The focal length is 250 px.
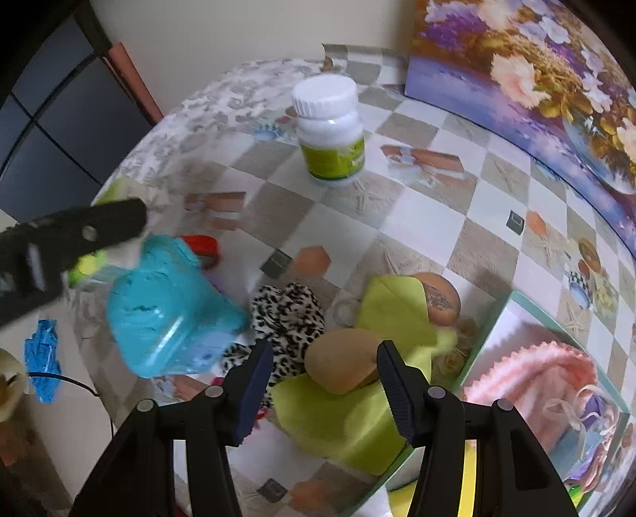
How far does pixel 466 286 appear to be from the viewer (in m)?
0.179

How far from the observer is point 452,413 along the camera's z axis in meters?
0.061

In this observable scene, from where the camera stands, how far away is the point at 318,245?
0.211 metres

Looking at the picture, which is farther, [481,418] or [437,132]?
[437,132]

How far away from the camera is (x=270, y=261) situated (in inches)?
8.40

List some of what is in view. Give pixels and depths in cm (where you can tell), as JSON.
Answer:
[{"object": "round tan sponge", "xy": [344, 364]}, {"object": "box", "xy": [491, 322], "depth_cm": 14.7}]

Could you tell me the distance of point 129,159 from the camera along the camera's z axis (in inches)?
13.94

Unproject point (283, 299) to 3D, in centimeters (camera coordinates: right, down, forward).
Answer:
(-2.8, 1.4, 17.7)

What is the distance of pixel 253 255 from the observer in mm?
218

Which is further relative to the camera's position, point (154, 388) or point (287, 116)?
point (287, 116)

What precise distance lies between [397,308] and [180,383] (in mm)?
205

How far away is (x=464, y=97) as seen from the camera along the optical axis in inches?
8.62

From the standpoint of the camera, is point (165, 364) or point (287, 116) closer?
point (165, 364)

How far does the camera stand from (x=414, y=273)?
190 mm

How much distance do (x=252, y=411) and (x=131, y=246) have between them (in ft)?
0.287

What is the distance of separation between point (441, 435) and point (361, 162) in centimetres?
21.8

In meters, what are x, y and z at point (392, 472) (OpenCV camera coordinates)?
(0.046, 0.128, 0.120)

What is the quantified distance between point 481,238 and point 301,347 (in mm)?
185
